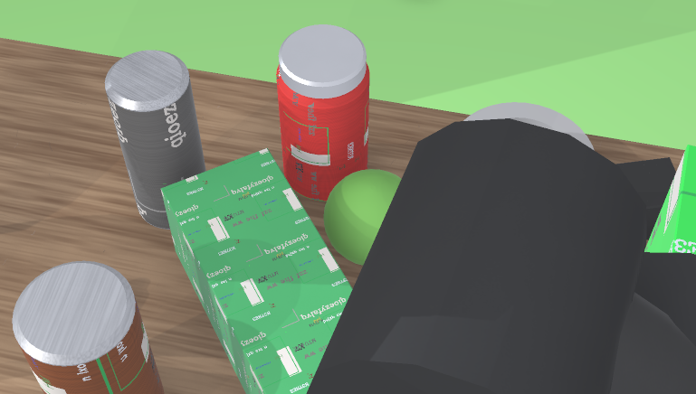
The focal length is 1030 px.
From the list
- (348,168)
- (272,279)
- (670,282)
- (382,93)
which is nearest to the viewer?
(670,282)

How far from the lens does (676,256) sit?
0.390m

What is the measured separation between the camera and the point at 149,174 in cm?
68.6

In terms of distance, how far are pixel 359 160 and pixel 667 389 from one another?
0.409 metres

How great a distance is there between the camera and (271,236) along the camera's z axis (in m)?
0.645

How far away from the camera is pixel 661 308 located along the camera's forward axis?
37.6cm

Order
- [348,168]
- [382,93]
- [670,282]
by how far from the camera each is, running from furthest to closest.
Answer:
[382,93], [348,168], [670,282]

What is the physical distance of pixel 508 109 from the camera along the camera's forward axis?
77.7 centimetres

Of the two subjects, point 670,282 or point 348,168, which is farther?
point 348,168

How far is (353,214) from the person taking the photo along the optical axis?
2.212ft

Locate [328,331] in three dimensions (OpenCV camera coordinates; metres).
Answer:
(-0.011, 0.079, 0.604)

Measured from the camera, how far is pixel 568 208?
0.322 metres

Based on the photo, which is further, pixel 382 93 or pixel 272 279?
pixel 382 93

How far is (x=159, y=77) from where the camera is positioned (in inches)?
25.45

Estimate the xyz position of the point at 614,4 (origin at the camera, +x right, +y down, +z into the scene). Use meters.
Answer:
(0.534, -0.386, 2.059)

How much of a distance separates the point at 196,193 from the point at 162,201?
52mm

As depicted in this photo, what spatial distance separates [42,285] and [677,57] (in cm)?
164.6

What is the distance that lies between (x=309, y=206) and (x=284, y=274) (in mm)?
131

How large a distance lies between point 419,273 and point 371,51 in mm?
1698

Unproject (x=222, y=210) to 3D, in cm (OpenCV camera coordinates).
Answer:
(-8.0, 0.8, 65.8)

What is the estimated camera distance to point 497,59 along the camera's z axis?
6.452 ft

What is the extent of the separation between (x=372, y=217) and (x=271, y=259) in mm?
77
